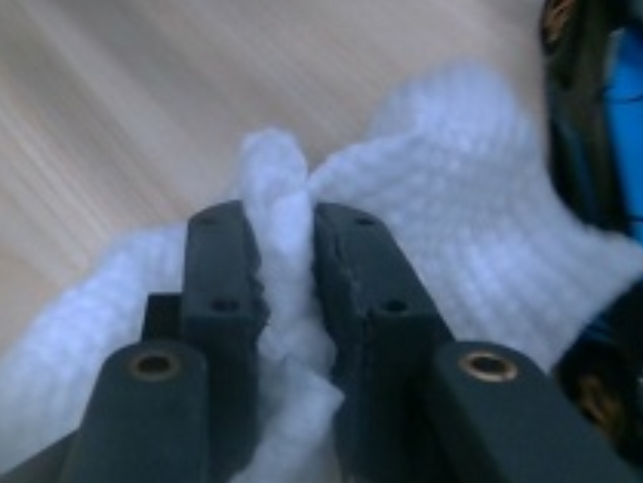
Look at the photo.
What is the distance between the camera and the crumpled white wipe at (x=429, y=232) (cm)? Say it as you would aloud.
Nine centimetres
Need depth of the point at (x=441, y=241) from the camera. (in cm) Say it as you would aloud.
Nine centimetres
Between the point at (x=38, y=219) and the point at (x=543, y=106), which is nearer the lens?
The point at (x=38, y=219)
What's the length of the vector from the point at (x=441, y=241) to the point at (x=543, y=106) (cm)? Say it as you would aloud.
Seven centimetres
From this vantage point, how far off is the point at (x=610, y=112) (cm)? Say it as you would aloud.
Twelve centimetres
